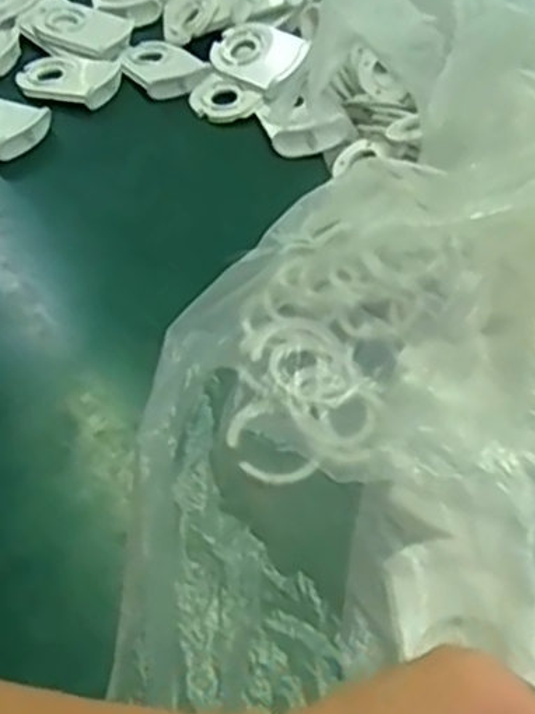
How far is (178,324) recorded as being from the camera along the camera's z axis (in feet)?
1.462

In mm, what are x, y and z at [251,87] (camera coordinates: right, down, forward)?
(-13, -214, 675)

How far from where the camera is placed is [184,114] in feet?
2.193

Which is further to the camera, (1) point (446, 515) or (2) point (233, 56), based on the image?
(2) point (233, 56)

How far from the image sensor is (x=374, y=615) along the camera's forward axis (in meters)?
0.389

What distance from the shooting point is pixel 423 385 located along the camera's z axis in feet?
1.455

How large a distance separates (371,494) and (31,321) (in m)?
0.228

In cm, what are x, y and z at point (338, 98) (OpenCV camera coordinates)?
(5.3, -19.8, 65.4)

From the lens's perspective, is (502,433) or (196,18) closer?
(502,433)

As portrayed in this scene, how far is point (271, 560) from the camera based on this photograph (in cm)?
40.7

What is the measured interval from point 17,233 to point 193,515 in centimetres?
26.1

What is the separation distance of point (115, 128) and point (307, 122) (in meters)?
0.148

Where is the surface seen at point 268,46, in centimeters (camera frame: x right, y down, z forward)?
(0.0, -25.2, 69.0)

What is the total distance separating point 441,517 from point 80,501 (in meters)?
0.176

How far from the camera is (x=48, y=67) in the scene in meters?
0.691

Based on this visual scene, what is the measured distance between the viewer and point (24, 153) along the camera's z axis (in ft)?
2.042

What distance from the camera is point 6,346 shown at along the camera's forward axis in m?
0.493

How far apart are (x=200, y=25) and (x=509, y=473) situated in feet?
1.653

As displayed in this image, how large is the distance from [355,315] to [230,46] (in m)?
0.300

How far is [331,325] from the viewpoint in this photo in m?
0.516
